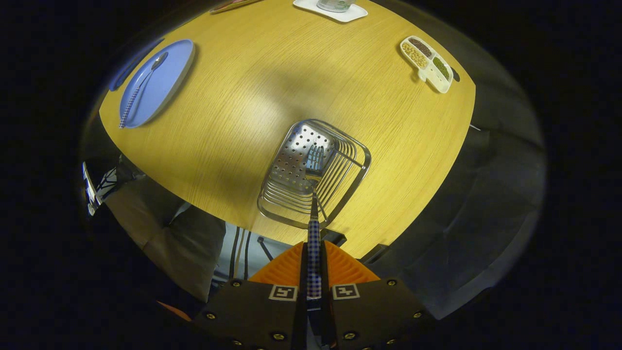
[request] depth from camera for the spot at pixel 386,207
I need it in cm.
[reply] approx. 27.7 cm
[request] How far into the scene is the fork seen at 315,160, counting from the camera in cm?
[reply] approx. 21.6 cm
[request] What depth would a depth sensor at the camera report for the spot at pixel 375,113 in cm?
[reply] approx. 20.4 cm
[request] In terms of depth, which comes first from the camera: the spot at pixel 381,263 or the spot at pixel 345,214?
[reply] the spot at pixel 345,214
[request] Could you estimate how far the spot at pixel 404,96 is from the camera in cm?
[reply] approx. 19.6 cm
